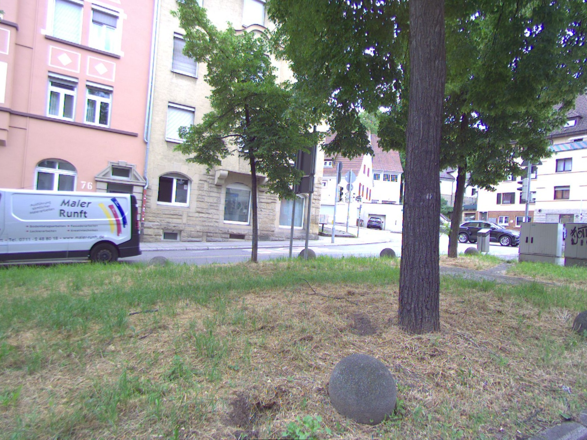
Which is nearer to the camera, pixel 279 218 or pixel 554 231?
pixel 554 231

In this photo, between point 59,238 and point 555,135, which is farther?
point 555,135

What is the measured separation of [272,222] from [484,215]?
42897mm

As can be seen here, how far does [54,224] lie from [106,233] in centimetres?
117

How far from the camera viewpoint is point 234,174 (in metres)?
18.9

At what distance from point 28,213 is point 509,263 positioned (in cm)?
1348

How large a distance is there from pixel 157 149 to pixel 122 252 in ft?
28.5

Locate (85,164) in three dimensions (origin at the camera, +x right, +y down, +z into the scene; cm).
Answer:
(-899, -232, 1530)

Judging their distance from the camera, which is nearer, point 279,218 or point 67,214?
point 67,214

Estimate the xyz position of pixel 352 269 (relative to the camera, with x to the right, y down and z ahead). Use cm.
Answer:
(122, 99, 758)

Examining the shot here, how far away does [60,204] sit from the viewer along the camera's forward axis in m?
8.65

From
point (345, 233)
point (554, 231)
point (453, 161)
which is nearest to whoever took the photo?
point (453, 161)

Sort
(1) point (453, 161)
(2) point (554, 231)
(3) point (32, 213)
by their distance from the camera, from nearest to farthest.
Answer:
(3) point (32, 213) < (1) point (453, 161) < (2) point (554, 231)

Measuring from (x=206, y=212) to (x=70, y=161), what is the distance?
6292 millimetres

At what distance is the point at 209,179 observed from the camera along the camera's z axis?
1821 centimetres

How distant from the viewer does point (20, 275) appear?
5630 mm

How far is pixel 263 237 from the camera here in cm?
1982

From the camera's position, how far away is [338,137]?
6.05 m

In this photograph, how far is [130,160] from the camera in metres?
16.2

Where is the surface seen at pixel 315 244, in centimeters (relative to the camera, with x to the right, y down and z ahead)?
(107, 114, 1781)

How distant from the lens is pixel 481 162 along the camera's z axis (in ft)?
36.4

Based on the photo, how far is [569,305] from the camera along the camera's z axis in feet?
18.8

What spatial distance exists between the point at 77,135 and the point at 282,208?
10897 mm
